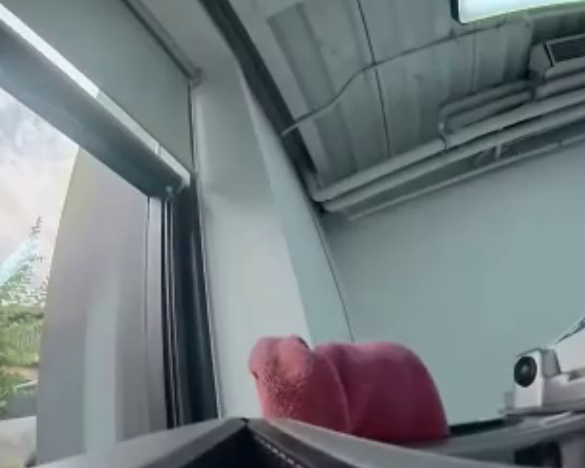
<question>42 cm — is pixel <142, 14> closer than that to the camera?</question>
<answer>no</answer>
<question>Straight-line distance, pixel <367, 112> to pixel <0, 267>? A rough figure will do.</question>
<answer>301 cm</answer>
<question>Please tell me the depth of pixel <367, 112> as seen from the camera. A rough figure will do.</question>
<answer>198 cm</answer>
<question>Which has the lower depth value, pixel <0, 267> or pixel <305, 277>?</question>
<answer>pixel <305, 277></answer>
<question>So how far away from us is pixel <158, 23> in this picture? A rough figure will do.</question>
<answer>93 cm</answer>
